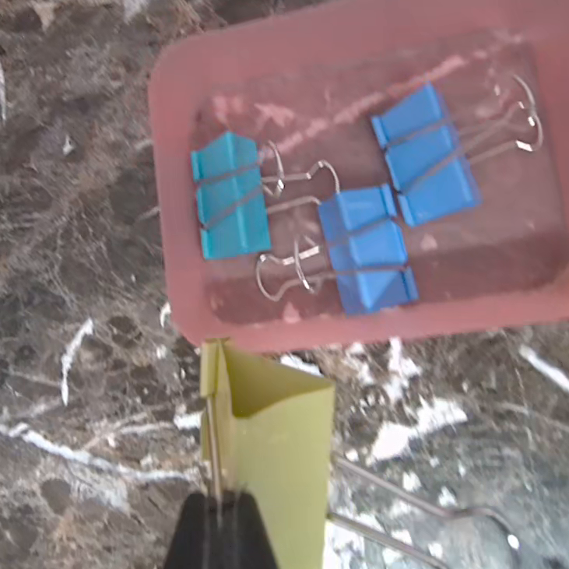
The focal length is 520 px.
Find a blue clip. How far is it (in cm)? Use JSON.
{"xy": [223, 165], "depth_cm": 24.4}
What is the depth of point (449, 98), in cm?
24.8
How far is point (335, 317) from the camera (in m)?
0.25
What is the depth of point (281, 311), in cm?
25.2
